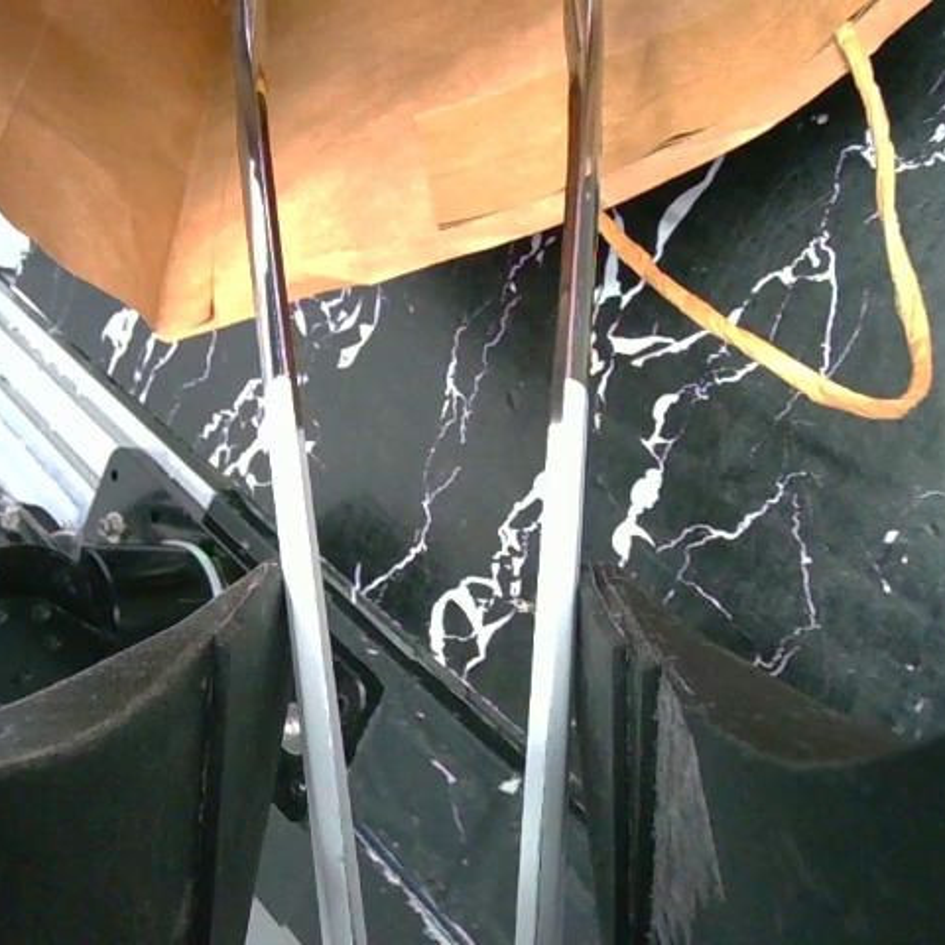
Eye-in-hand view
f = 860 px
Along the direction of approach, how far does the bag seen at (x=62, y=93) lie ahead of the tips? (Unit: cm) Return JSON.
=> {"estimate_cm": 15}
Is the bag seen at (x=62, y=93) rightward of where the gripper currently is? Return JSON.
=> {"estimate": false}
